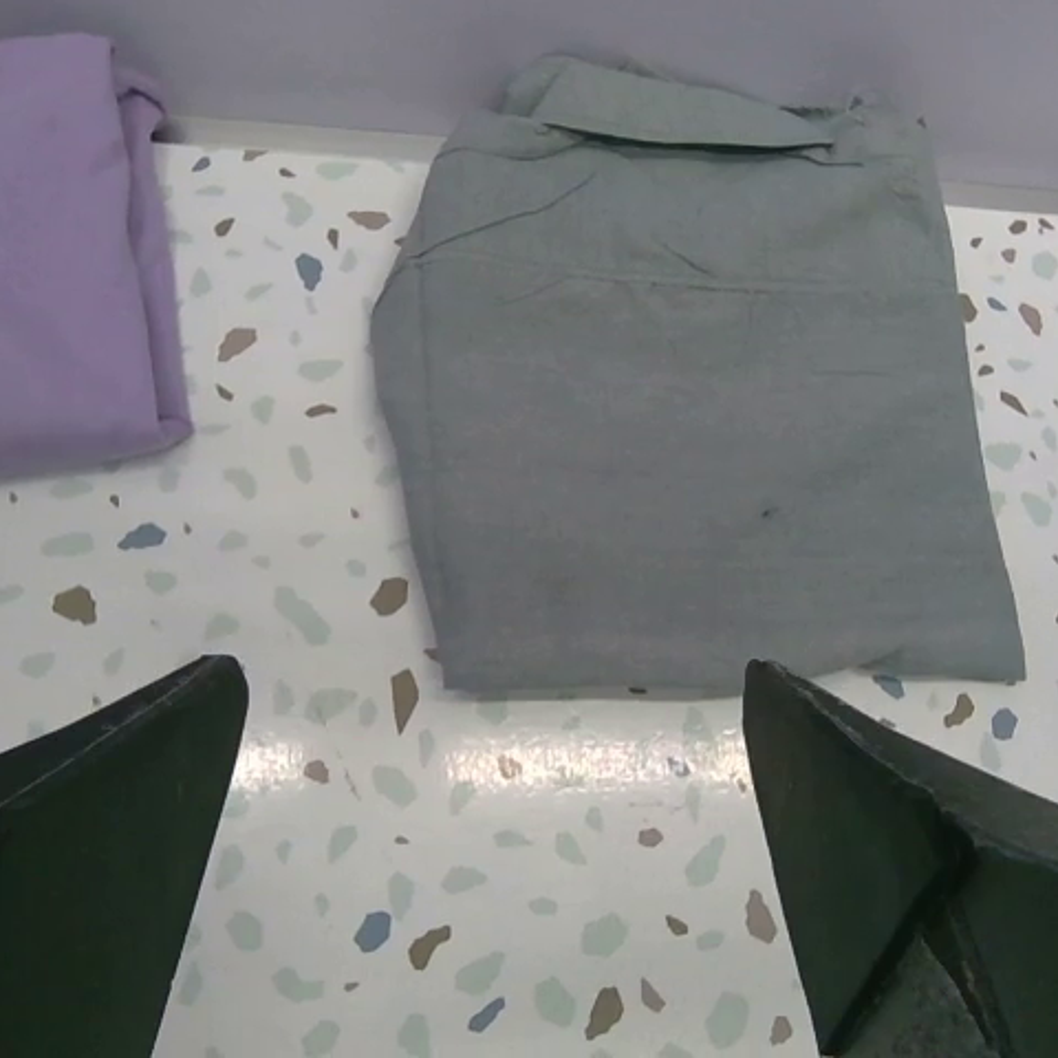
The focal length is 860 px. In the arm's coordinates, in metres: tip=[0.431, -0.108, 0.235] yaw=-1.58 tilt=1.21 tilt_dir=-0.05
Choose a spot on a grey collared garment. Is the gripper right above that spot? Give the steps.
Grey collared garment: pixel (668, 342)
Where the gripper would land: (453, 789)
Error right in the picture ~ 0.095 m
Error up in the picture ~ 0.206 m
Picture right, in the arm's axes = (cos(yaw), sin(yaw)) = (cos(-1.58), sin(-1.58)) = (-0.009, -1.000)
Picture up, in the arm's axes = (-sin(yaw), cos(yaw)) = (1.000, -0.009)
Move = error right * picture right + error up * picture up = 0.095 * (-0.009, -1.000) + 0.206 * (1.000, -0.009) = (0.205, -0.097) m
New position = tip + move = (0.431, -0.108) + (0.205, -0.097) = (0.636, -0.205) m
Distance to move = sqrt(0.205**2 + (-0.097)**2) = 0.227 m
Lined up (within 0.02 m)? 0.227 >= 0.02, so no
